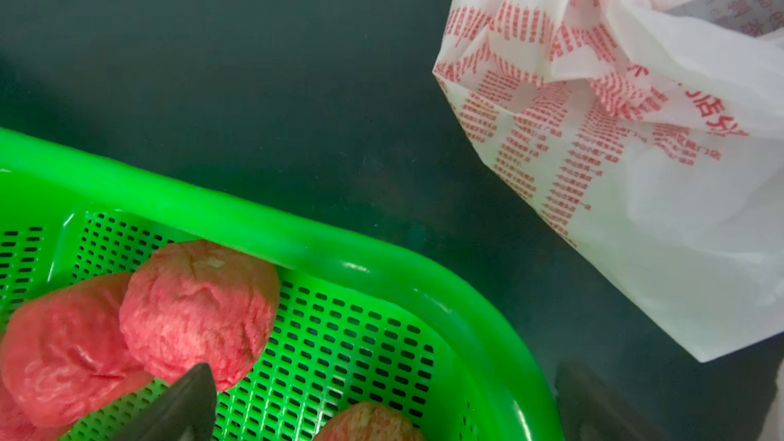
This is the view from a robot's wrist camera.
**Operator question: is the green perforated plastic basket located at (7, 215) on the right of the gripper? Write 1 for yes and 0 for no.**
0

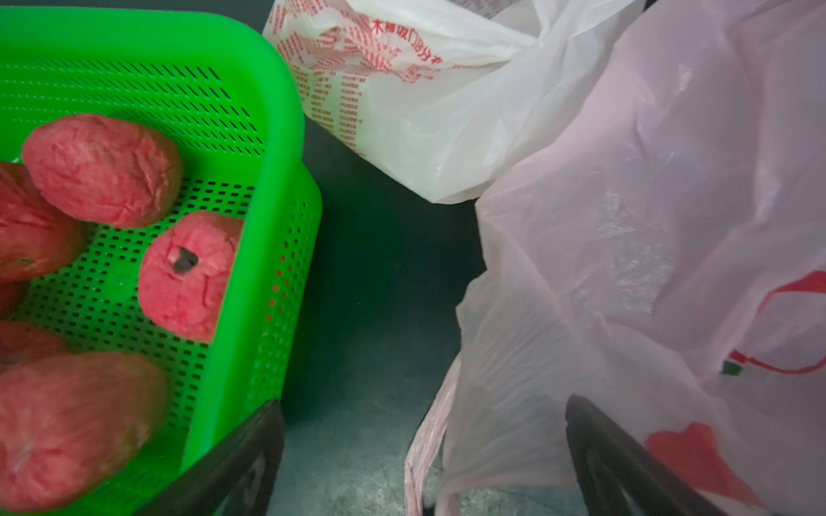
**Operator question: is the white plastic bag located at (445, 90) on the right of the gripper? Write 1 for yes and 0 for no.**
1

